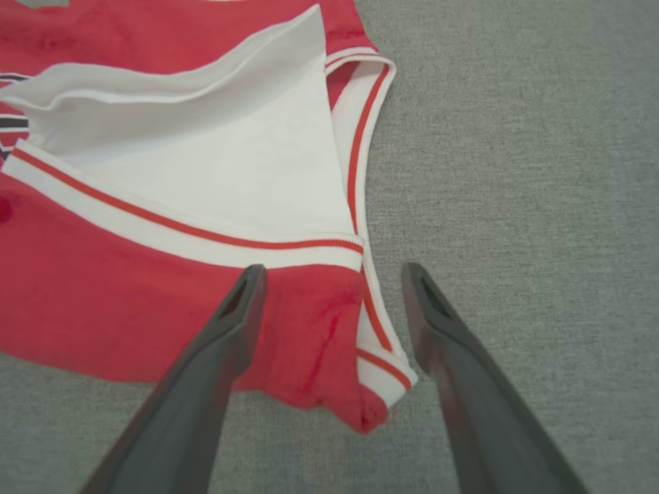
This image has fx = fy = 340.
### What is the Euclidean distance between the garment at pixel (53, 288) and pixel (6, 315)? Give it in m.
0.020 m.

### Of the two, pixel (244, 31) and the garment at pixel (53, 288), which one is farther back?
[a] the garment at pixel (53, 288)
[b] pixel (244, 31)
[b] pixel (244, 31)

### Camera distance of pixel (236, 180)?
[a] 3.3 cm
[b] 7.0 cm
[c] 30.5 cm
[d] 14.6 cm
[d] 14.6 cm

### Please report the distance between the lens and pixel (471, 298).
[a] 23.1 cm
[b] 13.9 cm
[b] 13.9 cm

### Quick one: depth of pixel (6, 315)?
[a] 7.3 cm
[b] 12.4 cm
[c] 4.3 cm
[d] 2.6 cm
[b] 12.4 cm

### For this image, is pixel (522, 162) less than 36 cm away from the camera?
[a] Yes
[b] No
[a] Yes

